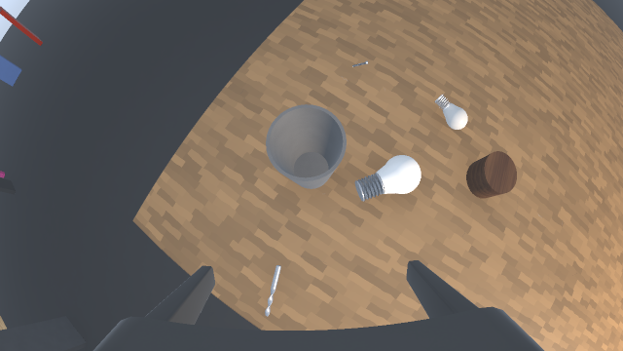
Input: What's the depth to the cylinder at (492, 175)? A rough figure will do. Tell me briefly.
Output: Somewhere near 28 centimeters.
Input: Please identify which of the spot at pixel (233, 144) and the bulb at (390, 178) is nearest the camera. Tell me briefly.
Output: the bulb at (390, 178)
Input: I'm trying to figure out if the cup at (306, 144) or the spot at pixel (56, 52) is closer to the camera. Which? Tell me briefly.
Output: Closer: the cup at (306, 144)
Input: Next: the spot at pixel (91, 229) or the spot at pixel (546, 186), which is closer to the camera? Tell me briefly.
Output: Closer: the spot at pixel (546, 186)
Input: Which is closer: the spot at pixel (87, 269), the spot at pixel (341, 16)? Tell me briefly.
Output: The spot at pixel (341, 16) is in front.
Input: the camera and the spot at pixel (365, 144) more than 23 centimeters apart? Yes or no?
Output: Yes
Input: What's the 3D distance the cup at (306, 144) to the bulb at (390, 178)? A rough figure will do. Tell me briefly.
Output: It's about 10 centimeters.
